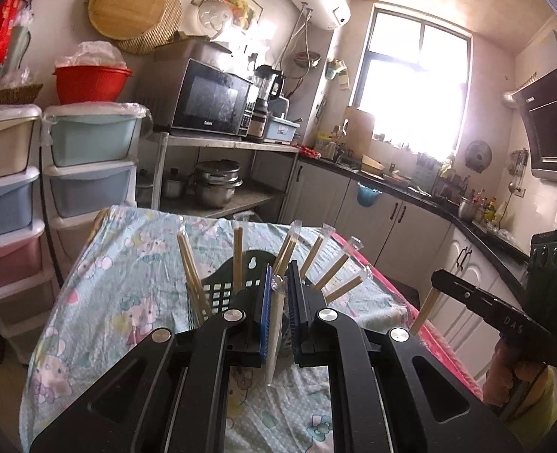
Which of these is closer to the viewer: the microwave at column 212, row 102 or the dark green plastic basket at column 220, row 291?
The dark green plastic basket
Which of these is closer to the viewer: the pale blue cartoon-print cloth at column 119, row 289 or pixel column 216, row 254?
The pale blue cartoon-print cloth at column 119, row 289
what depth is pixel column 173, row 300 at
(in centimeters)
35.9 centimeters
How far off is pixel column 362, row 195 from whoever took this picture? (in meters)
1.461 meters
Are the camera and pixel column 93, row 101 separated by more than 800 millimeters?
Nope
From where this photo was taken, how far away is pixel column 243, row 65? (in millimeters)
1246 millimeters
